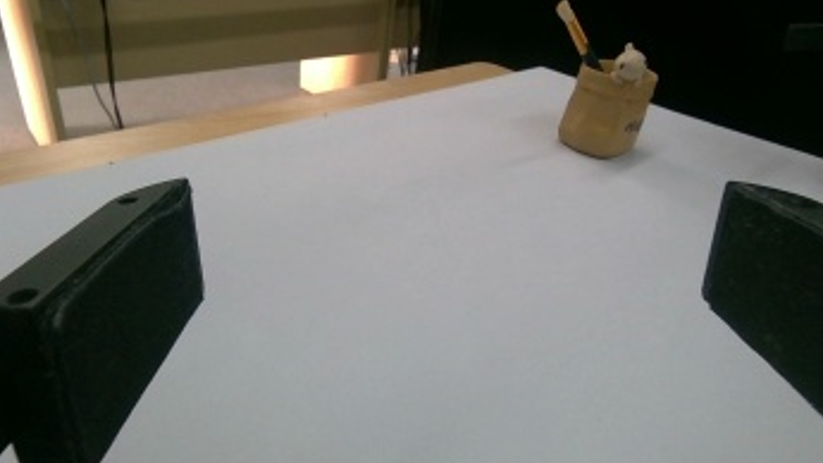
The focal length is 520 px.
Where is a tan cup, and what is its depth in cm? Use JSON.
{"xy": [607, 106], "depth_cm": 47.6}
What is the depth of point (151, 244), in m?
0.077
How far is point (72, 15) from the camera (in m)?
1.324
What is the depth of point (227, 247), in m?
0.315
